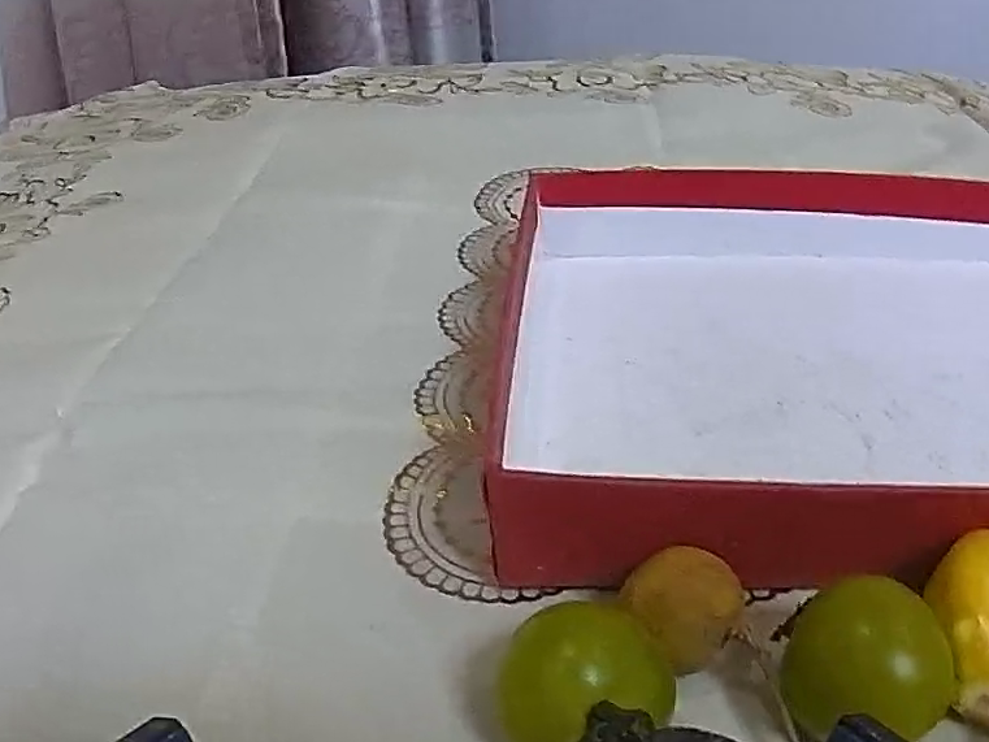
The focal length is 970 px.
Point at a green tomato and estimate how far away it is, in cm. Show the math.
Pixel: (575, 659)
Opposite edges: (498, 688), (675, 688)
Size in pixels = 675 - 498 = 177 px
Physical size ≈ 3.3 cm
Distance from the camera = focal length × physical size / size in pixels = 970 × 3.3 / 177 = 18.1 cm
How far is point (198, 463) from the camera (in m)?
0.27
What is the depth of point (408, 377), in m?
0.30
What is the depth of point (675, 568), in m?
0.20
